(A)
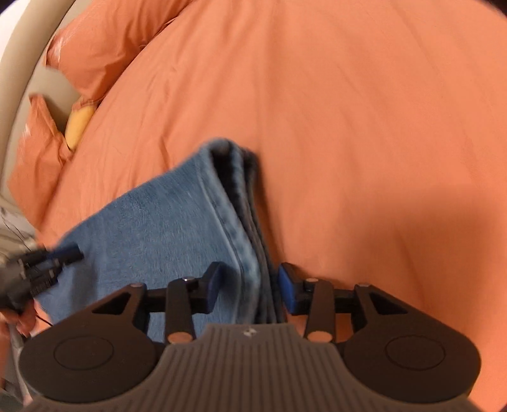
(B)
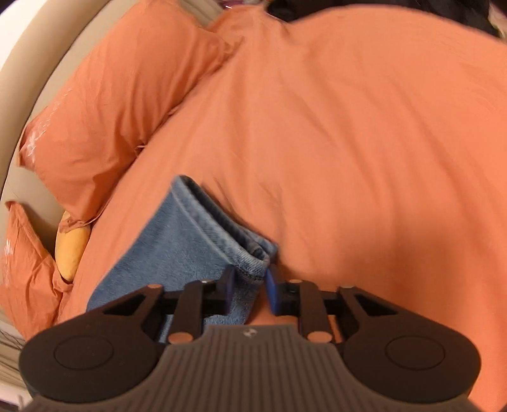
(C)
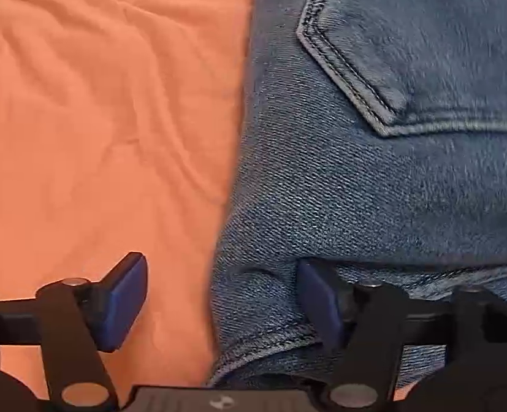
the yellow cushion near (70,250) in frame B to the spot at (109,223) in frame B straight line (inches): 7
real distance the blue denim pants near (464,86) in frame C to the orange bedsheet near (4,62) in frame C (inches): 12
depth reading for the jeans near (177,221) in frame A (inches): 7
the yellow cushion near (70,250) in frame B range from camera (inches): 17
